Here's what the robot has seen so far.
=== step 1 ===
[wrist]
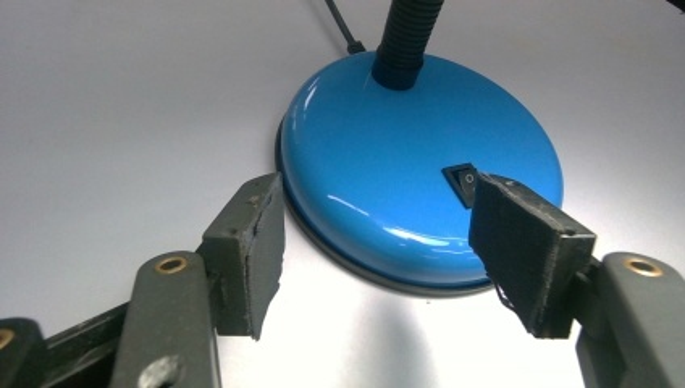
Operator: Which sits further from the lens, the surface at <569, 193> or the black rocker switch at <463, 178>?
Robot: The surface at <569, 193> is deeper.
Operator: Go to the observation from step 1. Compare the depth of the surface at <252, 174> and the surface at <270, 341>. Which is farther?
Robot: The surface at <252, 174>, it's more distant.
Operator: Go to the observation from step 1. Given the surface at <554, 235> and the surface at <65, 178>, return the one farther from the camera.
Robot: The surface at <65, 178> is farther.
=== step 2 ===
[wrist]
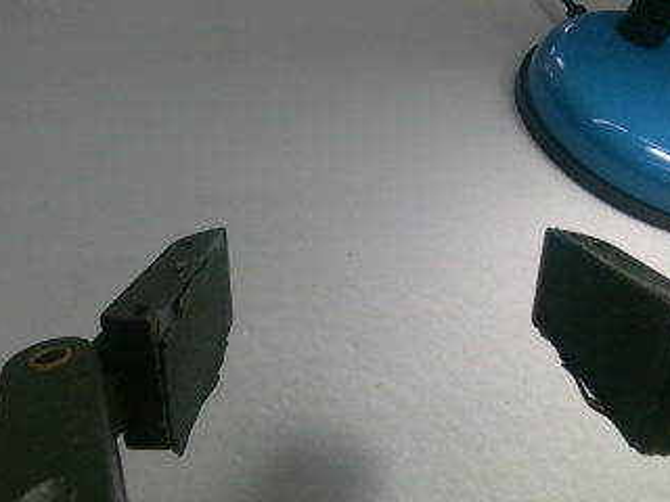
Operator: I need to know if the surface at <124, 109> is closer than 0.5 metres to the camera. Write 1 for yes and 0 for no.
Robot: 1
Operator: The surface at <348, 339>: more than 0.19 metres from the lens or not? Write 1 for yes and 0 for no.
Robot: 0
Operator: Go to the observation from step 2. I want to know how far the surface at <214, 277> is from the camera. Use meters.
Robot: About 0.085 metres.
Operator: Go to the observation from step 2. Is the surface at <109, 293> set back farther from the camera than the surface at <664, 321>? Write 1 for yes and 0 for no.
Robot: 1
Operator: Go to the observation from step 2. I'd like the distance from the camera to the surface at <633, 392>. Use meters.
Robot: Maybe 0.071 metres.
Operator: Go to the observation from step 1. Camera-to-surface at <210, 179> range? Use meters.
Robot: It's 0.161 metres away.
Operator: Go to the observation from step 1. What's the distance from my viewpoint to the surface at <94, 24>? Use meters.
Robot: 0.211 metres from the camera.
